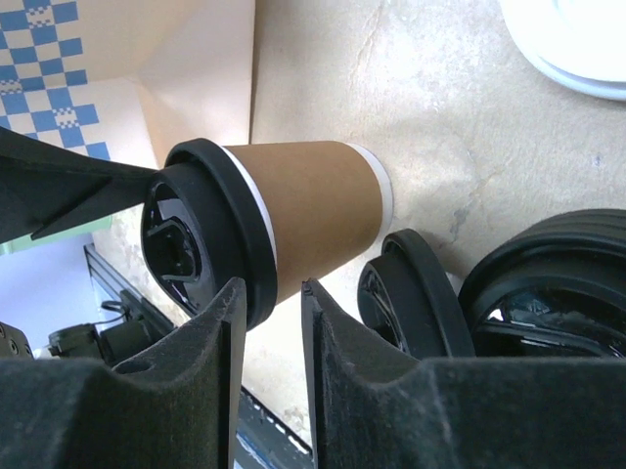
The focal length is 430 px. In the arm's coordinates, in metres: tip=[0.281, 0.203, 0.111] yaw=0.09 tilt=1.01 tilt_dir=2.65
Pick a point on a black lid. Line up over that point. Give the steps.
Black lid: pixel (204, 238)
Spot straight below the gripper: (396, 238)
Error right in the picture ≈ -0.025 m
Error up in the picture ≈ 0.013 m
Picture right, in the arm's axes = (cos(yaw), sin(yaw)) = (cos(0.09), sin(0.09)) = (0.996, 0.090)
Picture up, in the arm's axes = (-sin(yaw), cos(yaw)) = (-0.090, 0.996)
Move = error right × picture right + error up × picture up = -0.025 × (0.996, 0.090) + 0.013 × (-0.090, 0.996) = (-0.026, 0.011) m
Target = tip + move = (0.281, 0.203) + (-0.026, 0.011) = (0.255, 0.214) m
Length of the move = √((-0.026)² + 0.011²) = 0.028 m
Lined up before moving (within 0.02 m)? 0.028 ≥ 0.02, so no
